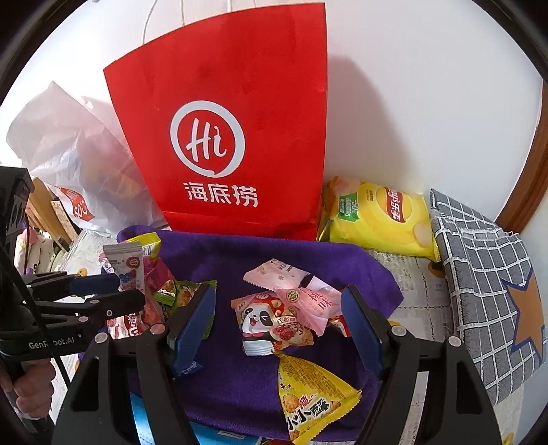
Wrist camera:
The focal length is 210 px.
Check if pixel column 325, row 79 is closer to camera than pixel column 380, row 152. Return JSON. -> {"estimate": true}
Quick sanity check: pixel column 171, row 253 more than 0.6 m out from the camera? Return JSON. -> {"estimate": false}
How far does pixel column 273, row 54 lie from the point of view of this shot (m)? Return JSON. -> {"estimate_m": 0.109}
